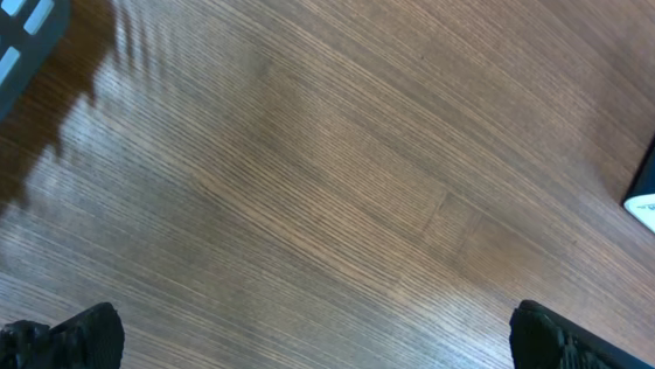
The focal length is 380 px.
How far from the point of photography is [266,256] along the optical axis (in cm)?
25.6

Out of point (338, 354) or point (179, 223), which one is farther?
point (338, 354)

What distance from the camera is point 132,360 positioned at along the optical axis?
231 millimetres

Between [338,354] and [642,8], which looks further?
[642,8]

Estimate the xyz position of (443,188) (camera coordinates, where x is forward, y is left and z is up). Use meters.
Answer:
(0.296, -0.090, -0.003)

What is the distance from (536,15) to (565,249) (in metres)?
0.201

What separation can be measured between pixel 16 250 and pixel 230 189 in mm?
128

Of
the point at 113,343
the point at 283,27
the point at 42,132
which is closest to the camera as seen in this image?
the point at 113,343

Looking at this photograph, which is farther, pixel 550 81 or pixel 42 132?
pixel 550 81

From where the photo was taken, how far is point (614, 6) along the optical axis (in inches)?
13.80

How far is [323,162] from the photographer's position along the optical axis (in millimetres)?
270

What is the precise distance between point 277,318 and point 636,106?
14.71 inches

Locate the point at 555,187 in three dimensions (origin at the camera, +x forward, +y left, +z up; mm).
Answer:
(327, -195, -2)

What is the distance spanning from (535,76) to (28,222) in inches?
15.18

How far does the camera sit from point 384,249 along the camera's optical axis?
0.281 metres

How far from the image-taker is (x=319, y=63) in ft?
0.889

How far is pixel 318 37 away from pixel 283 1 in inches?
1.34

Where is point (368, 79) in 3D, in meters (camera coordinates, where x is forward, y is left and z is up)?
(0.281, -0.030, 0.077)

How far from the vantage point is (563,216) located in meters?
0.329

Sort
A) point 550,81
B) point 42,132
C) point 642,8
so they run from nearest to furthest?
1. point 42,132
2. point 550,81
3. point 642,8

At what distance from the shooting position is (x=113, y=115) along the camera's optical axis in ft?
0.762

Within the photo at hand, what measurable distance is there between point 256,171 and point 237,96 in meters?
0.052

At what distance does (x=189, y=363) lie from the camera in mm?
241
